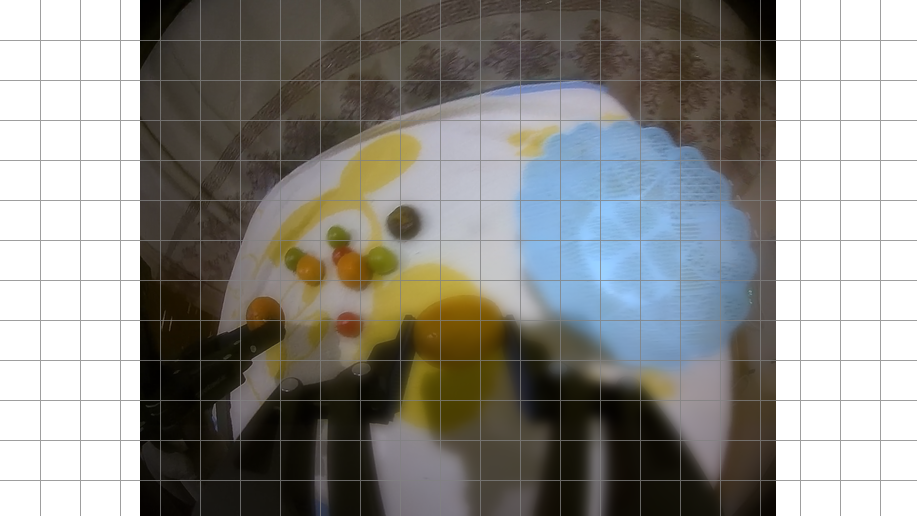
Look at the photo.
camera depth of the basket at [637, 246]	0.176 metres.
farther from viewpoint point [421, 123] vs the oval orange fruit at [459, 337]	Point [421, 123].
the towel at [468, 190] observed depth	0.266 metres.
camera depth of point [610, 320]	0.152 metres.
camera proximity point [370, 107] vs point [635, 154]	Point [635, 154].
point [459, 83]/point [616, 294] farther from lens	Point [459, 83].
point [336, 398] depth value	0.061 metres.
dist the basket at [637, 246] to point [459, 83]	0.409 metres.
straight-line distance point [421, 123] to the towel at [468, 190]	0.193 metres.
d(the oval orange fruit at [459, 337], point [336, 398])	0.054 metres.
